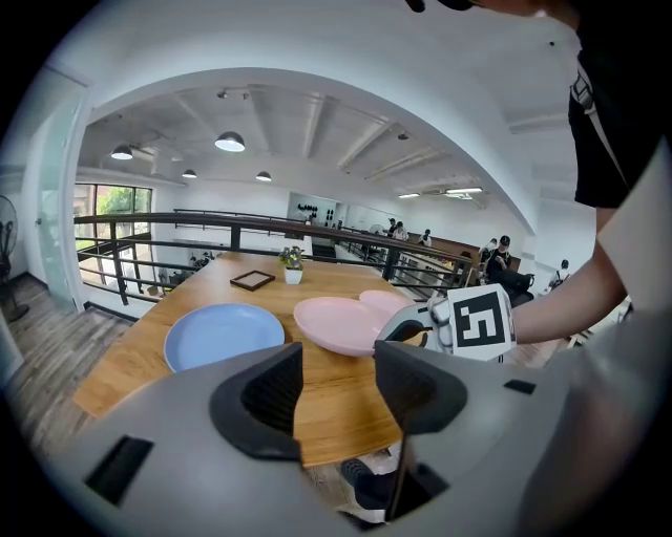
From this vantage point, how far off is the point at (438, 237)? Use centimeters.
504.9 centimeters.
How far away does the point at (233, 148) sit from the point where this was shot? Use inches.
77.3 inches.
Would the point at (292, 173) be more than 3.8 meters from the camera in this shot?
Yes.
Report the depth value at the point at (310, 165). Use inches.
201.8 inches.
